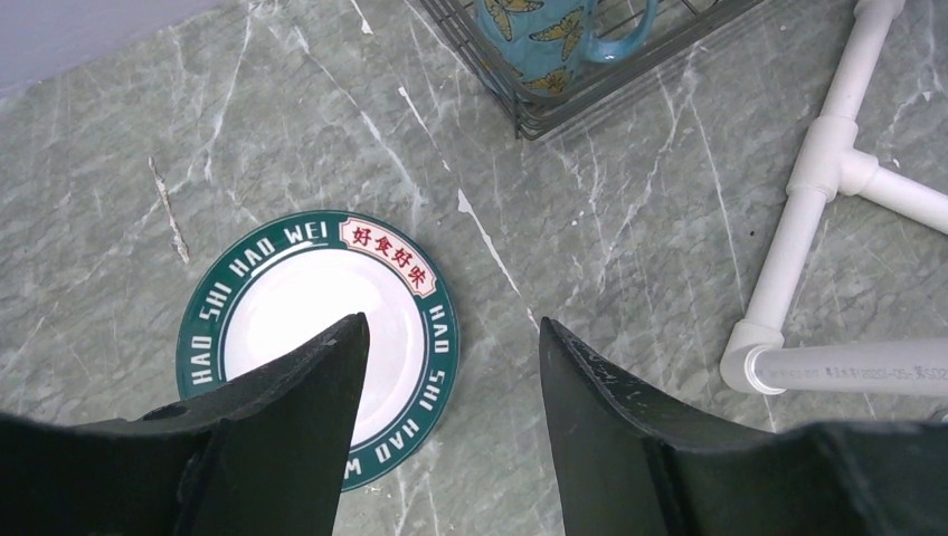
- Would pulling the green-rimmed plate near (324, 257) to the left bring it closer to the centre of the photo?
- No.
- After a quarter turn to the left, which edge would the green-rimmed plate near (324, 257) be closer to, the bottom or top?
- Bottom.
